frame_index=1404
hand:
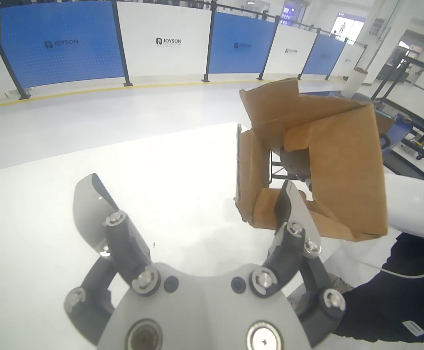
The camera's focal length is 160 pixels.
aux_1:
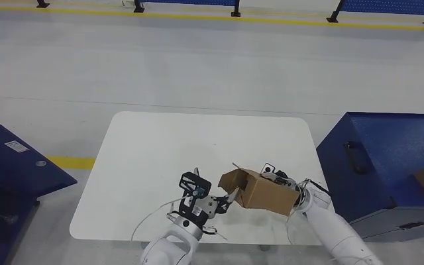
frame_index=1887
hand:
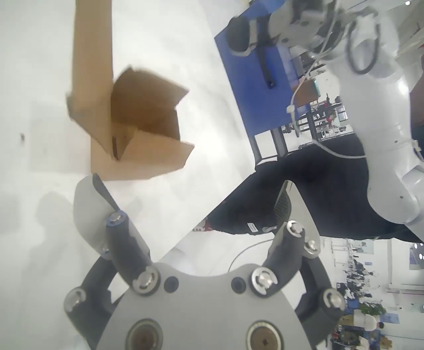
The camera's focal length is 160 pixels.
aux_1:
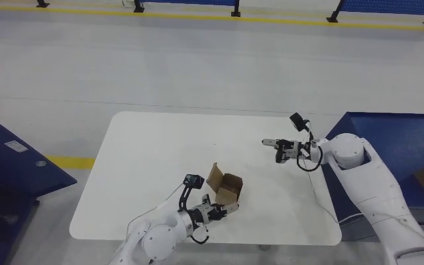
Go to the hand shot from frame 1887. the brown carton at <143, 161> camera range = 6in
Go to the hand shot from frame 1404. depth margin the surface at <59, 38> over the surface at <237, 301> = 70in
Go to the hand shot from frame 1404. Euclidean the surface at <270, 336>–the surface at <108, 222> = 3in
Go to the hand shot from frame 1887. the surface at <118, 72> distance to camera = 9in
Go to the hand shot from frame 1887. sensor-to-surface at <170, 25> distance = 14in
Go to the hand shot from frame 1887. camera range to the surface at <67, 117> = 7in
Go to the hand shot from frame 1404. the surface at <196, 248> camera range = 13in
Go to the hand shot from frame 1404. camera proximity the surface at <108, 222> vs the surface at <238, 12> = The surface at <108, 222>
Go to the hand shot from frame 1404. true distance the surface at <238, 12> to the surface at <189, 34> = 38in
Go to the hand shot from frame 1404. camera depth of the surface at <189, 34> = 96in
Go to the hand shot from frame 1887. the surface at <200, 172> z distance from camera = 13in
